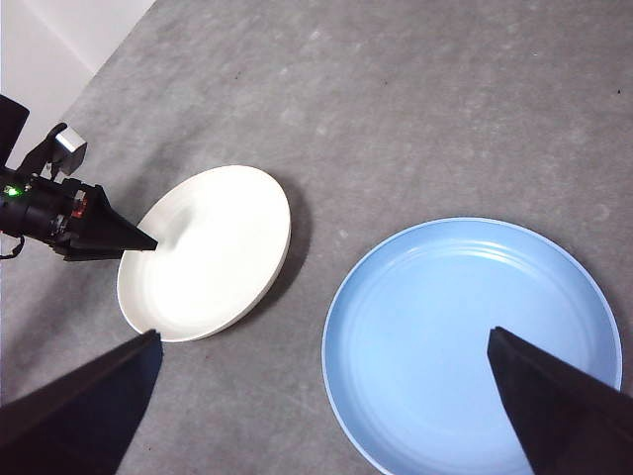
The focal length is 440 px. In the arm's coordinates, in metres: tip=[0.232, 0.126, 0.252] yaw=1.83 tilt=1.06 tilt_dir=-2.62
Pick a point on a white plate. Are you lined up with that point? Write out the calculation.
White plate: at (213, 252)
Where the gripper would land, going straight down: (468, 473)
Offset right in the picture ~ -0.214 m
Offset up in the picture ~ 0.210 m
Picture right, in the arm's axes = (cos(yaw), sin(yaw)) = (cos(1.83), sin(1.83)) = (-0.256, 0.967)
Picture up, in the arm's axes = (-sin(yaw), cos(yaw)) = (-0.967, -0.256)
Move = offset right * picture right + offset up * picture up = -0.214 * (-0.256, 0.967) + 0.210 * (-0.967, -0.256) = (-0.148, -0.261) m
Target = tip + move = (0.232, 0.126) + (-0.148, -0.261) = (0.084, -0.135) m
Length of the move = sqrt((-0.148)**2 + (-0.261)**2) = 0.300 m
Lined up (within 0.02 m)? 0.300 >= 0.02, so no
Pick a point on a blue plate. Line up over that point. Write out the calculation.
Blue plate: at (474, 340)
Where the gripper would land, going straight down: (468, 473)
Offset right in the picture ~ 0.021 m
Offset up in the picture ~ 0.084 m
Picture right, in the arm's axes = (cos(yaw), sin(yaw)) = (cos(1.83), sin(1.83)) = (-0.256, 0.967)
Picture up, in the arm's axes = (-sin(yaw), cos(yaw)) = (-0.967, -0.256)
Move = offset right * picture right + offset up * picture up = 0.021 * (-0.256, 0.967) + 0.084 * (-0.967, -0.256) = (-0.087, -0.001) m
Target = tip + move = (0.232, 0.126) + (-0.087, -0.001) = (0.145, 0.125) m
Length of the move = sqrt((-0.087)**2 + (-0.001)**2) = 0.087 m
Lined up before the move (within 0.02 m)? 0.087 >= 0.02, so no
